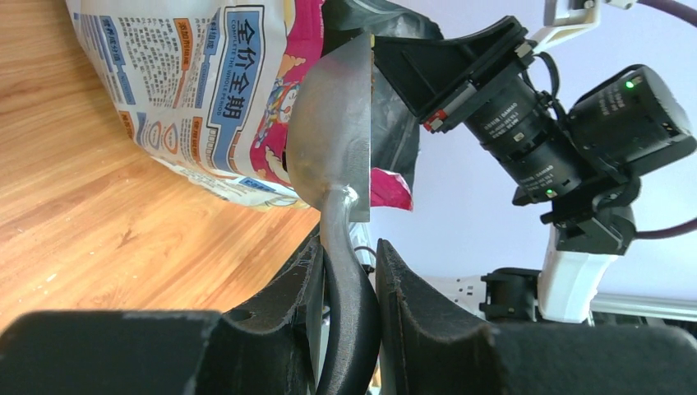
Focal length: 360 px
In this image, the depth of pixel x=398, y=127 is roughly 31.2 centimetres.
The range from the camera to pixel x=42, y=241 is 31.6 centimetres.
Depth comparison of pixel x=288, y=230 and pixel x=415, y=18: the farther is pixel x=288, y=230.
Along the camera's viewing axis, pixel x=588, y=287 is 40.8 centimetres out.
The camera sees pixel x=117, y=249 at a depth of 37.6 centimetres.
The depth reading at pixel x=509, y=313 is 50.4 centimetres.
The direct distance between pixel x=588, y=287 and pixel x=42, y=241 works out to 56.3 centimetres.
